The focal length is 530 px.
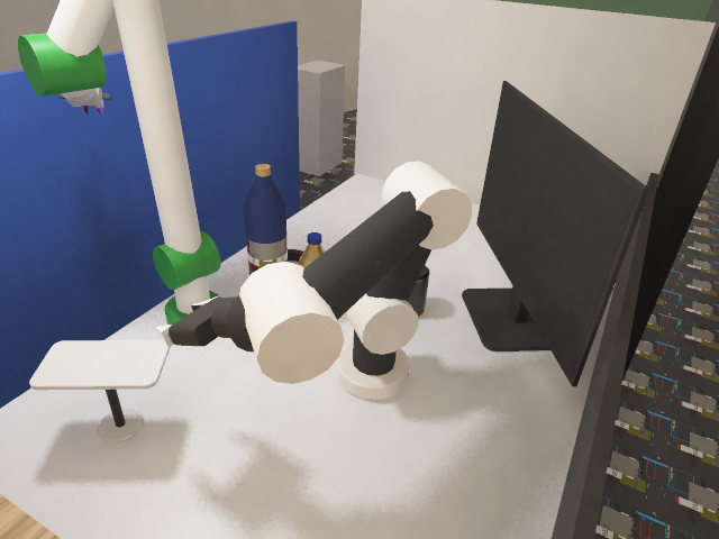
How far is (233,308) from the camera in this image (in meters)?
0.674

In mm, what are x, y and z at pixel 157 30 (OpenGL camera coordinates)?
(-324, 384, -853)

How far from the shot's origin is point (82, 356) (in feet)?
2.705

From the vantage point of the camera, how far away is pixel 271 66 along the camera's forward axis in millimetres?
1693

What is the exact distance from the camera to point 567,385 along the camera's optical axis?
1.028 metres

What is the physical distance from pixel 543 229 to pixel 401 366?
1.227 feet

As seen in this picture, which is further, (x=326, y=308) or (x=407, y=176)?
(x=407, y=176)

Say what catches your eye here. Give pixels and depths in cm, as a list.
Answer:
- bottle (265, 221): 109.8 cm
- monitor (551, 235): 97.5 cm

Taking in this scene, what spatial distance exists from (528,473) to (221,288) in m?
0.770

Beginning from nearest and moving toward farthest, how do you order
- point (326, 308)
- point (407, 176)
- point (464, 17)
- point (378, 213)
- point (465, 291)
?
point (326, 308) < point (378, 213) < point (407, 176) < point (465, 291) < point (464, 17)

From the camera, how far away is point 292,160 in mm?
1958

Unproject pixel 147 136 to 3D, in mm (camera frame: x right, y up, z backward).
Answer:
(-367, 231, -920)

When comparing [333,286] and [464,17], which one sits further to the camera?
[464,17]

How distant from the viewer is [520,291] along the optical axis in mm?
1115

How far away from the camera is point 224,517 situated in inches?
30.25

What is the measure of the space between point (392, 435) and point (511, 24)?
112.5cm

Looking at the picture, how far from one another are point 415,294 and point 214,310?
517 mm

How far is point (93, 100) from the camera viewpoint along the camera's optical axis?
3.310ft
